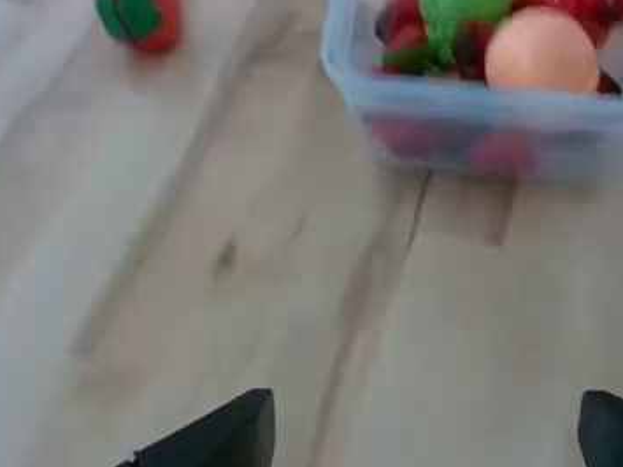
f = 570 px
Prompt: If the gripper moves 110 mm straight forward, do its fingertips overshoot the position level with the orange ball?
[A] No
[B] Yes
Response: A

Prompt: Moving the red-and-green toy fruit at <151, 37> toward the orange ball: is that a move to the left or to the right in this view?
[A] right
[B] left
Response: A

Prompt: Looking at this image, if the gripper moves 400 mm forward, will the fingertips stop short of the red-and-green toy fruit at <151, 37>?
[A] No
[B] Yes
Response: A

